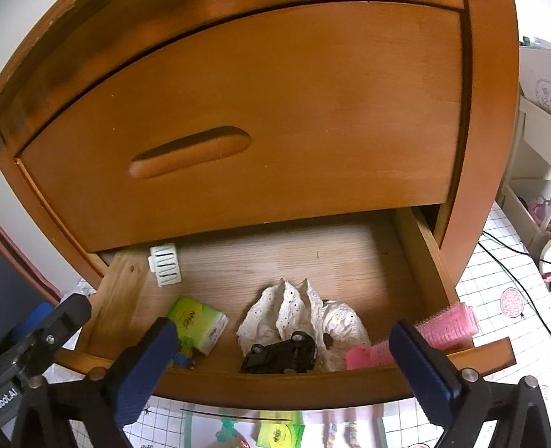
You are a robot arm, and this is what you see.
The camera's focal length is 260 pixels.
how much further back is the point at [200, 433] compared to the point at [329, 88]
0.168 metres farther.
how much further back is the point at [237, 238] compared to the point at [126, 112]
0.212 metres farther.
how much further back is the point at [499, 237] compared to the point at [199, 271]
0.101 metres farther.
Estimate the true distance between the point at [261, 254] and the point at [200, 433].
They're about 0.318 metres apart.
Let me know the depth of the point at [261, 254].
I'd estimate 0.324 metres.
